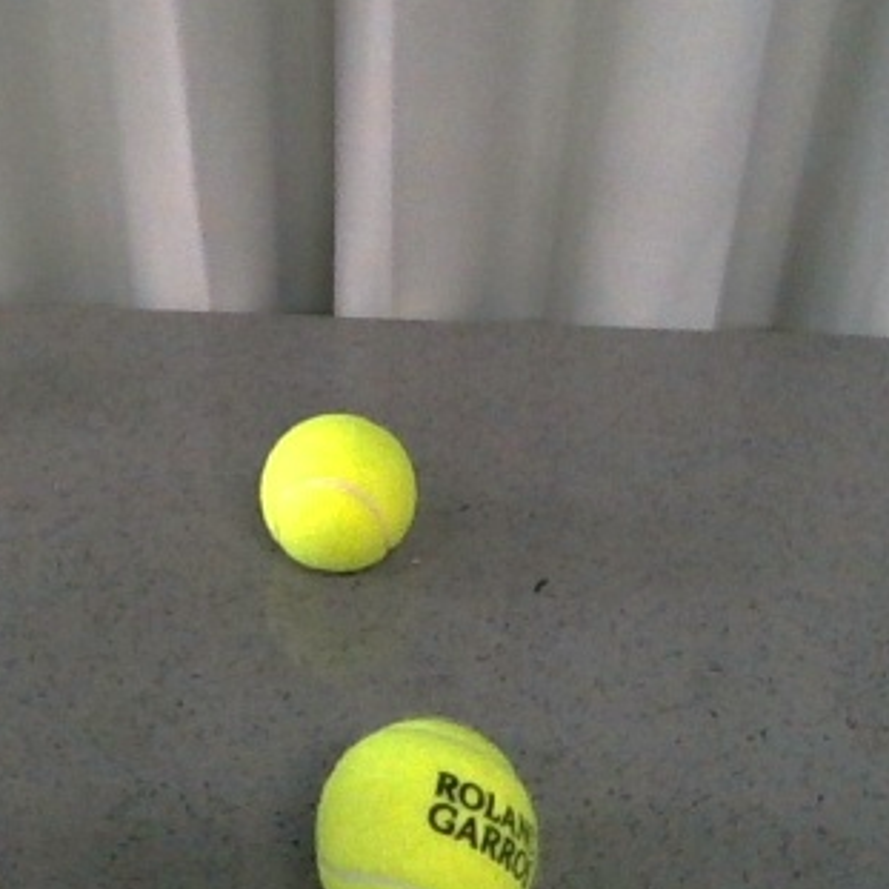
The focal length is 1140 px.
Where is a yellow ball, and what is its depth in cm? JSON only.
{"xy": [424, 824], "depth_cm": 31.5}
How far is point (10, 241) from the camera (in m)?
0.707
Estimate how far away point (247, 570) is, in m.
0.498
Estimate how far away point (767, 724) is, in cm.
43.1
